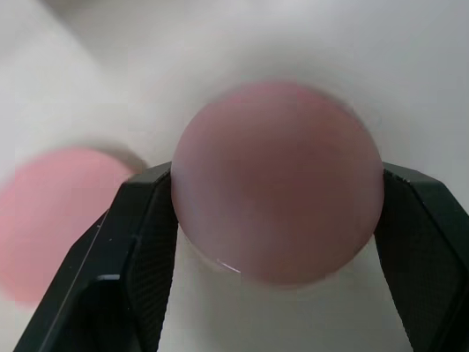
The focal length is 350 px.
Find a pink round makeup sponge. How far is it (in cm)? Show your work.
Location: (279, 171)
Opposite edges: (179, 140), (376, 222)
Apparent span = sqrt((376 - 179)^2 + (222 - 140)^2) = 213 px
True span: about 4.9 cm
Distance = focal length * true span / apparent span = 350 * 4.9 / 213 = 8.1 cm
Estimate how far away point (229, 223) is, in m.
0.07
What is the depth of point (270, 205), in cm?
7.4
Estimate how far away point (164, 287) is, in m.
0.07
